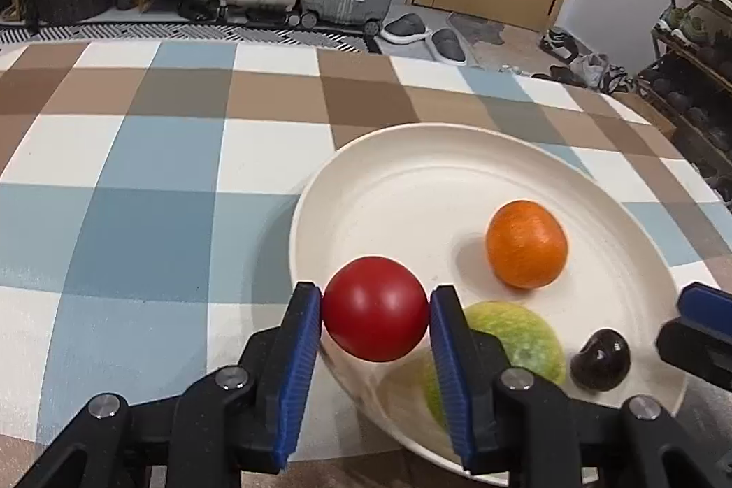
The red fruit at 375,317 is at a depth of 11.4 cm.
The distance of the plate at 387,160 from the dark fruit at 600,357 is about 14.2 cm.
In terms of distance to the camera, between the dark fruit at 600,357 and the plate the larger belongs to the plate.
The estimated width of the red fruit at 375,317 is 3.0 cm.
